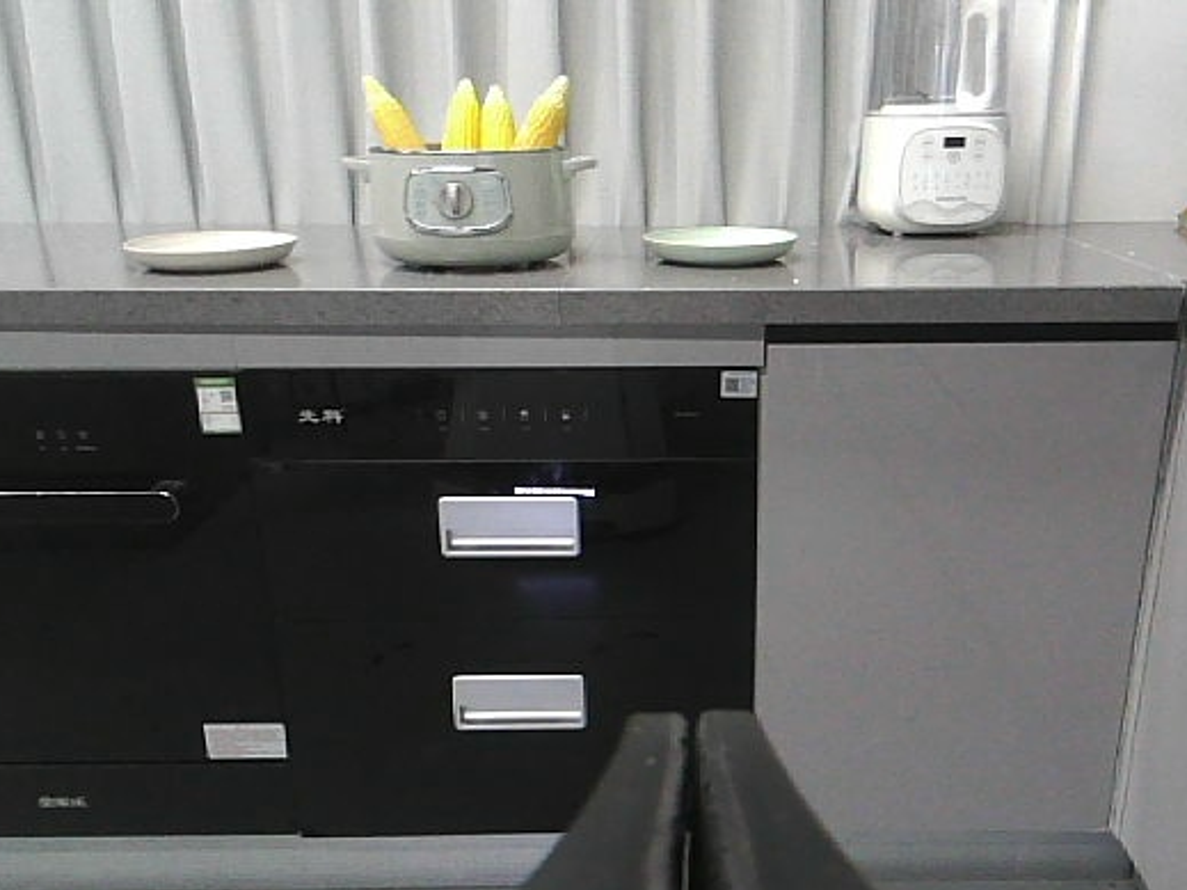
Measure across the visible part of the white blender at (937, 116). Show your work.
Actual size ≈ 19.4 cm
Edge pixels: (865, 116), (1005, 116)
Apparent size = 1005 - 865 = 140 px
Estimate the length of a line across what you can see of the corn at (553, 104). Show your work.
Actual size ≈ 9.4 cm
Edge pixels: (532, 148), (566, 78)
Apparent size = √((566 - 532)² + (148 - 78)²) = 78 px
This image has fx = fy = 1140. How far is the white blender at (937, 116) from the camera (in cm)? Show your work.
Depth = focal length · actual size / apparent size = 1140 · 19.4 / 140 = 158.0 cm
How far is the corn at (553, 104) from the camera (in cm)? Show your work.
Depth = focal length · actual size / apparent size = 1140 · 9.4 / 78 = 137.4 cm
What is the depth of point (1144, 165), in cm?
180.8
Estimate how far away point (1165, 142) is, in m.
1.795
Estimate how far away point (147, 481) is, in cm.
132.3
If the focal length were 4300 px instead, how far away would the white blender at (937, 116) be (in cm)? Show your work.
Depth = focal length · actual size / apparent size = 4300 · 19.4 / 140 = 595.9 cm
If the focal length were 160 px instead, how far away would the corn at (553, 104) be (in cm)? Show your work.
Depth = focal length · actual size / apparent size = 160 · 9.4 / 78 = 19.3 cm
